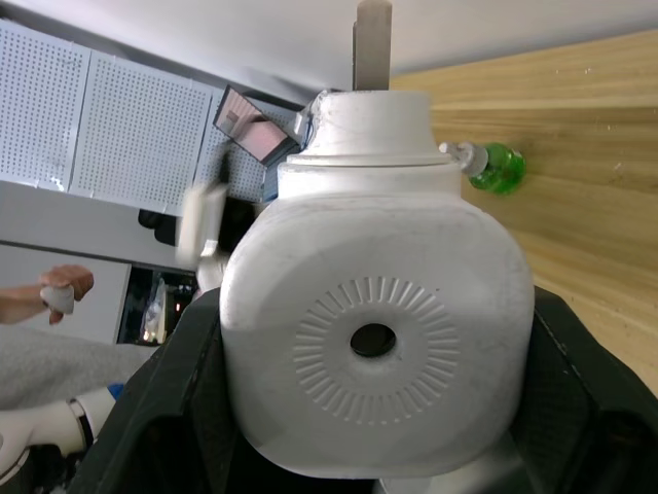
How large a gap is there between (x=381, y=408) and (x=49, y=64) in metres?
1.391

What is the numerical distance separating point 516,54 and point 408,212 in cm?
44.5

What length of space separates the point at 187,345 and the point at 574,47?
0.400 meters

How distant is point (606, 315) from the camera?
0.895ft

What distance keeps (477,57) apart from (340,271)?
0.494 m

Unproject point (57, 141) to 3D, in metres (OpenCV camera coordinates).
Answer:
(-0.796, -0.301, 1.176)

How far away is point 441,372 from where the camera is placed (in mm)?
72

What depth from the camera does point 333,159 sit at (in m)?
0.075

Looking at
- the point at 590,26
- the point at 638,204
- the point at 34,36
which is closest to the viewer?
the point at 638,204

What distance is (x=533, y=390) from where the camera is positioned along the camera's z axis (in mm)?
72

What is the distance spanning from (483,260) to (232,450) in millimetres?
58

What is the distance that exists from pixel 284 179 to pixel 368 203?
0.019 m

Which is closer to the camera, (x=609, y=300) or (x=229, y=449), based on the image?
(x=229, y=449)

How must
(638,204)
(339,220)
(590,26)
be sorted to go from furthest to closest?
1. (590,26)
2. (638,204)
3. (339,220)

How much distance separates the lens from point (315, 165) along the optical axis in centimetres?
7.6

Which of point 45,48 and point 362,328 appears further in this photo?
point 45,48

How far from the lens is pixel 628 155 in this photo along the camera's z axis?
280 millimetres

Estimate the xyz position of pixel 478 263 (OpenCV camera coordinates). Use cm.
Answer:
(2.5, 0.3, 6.8)

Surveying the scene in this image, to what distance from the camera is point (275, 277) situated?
0.068 metres

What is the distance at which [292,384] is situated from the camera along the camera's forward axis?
0.239ft

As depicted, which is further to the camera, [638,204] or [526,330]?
[638,204]

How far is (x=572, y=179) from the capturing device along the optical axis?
12.45 inches

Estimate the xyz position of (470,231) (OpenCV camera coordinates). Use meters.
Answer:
(0.024, -0.002, 0.068)
